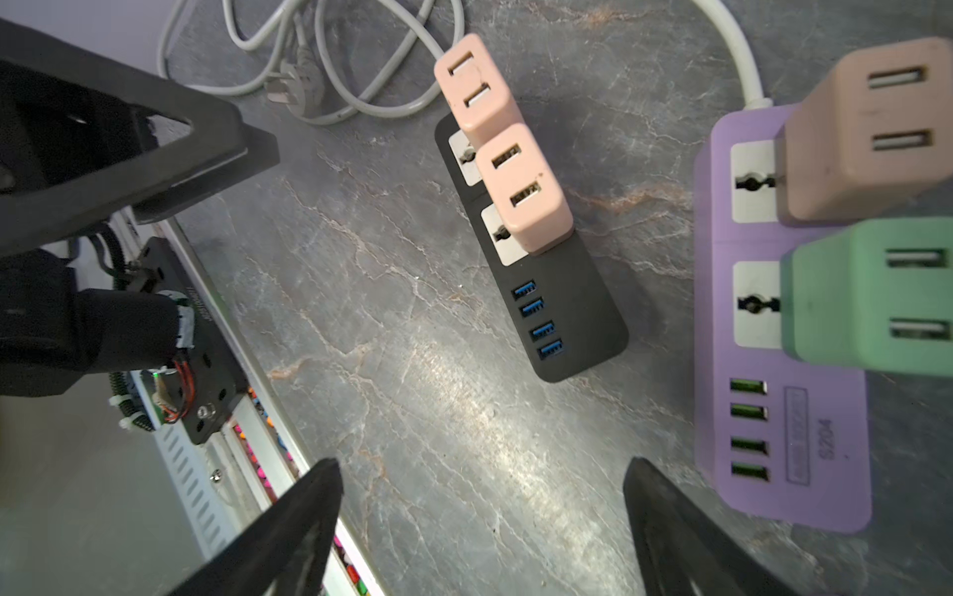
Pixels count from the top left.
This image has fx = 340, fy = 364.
Looking across the image horizontally, which side of the gripper fingers is the purple power strip near [815, 489] on?

right

To land on the green plug near [865, 282], should the purple power strip near [815, 489] move up or down on screen?

up

Does shifting the green plug near [865, 282] leftward increase its distance from the gripper? (yes/no)

no

